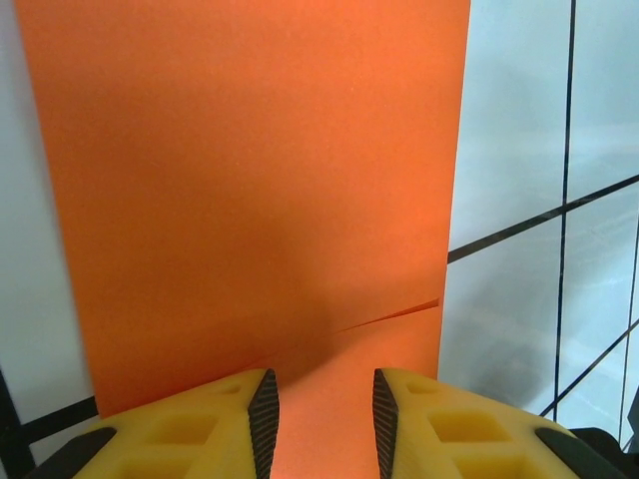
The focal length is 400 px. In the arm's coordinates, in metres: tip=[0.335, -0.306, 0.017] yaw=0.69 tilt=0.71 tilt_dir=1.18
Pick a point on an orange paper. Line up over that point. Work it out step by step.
Orange paper: at (252, 154)
Going straight down, the gripper lands at: (305, 373)
Offset right in the image ≈ -0.014 m
Offset up in the image ≈ 0.054 m
Image right, in the arm's axes = (cos(yaw), sin(yaw)) = (cos(0.69), sin(0.69)) = (0.771, 0.637)
Image up, in the arm's axes = (-sin(yaw), cos(yaw)) = (-0.637, 0.771)
Move = offset right × image right + offset up × image up = -0.014 × (0.771, 0.637) + 0.054 × (-0.637, 0.771) = (-0.045, 0.033) m
Goal = tip + move = (0.335, -0.306) + (-0.045, 0.033) = (0.290, -0.273) m
Length of the move = √((-0.045)² + 0.033²) = 0.056 m
Lined up already (within 0.02 m)? 0.056 ≥ 0.02, so no
